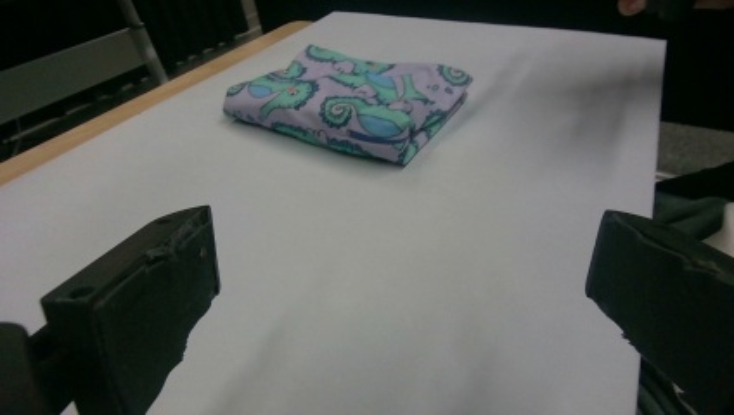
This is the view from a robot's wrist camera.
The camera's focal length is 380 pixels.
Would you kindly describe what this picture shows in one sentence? A folded purple cloth with a green and blue seahorse-like pattern lies on a white surface, seen between two dark gripper jaws.
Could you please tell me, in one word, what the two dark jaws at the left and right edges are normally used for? Gripping
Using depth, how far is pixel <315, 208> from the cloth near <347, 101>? Roughly 10 cm.
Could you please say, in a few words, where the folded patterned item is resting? On the white tabletop
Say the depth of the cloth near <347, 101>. Roughly 32 cm.
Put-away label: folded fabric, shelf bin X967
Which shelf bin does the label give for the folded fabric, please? The label gives shelf bin X967.
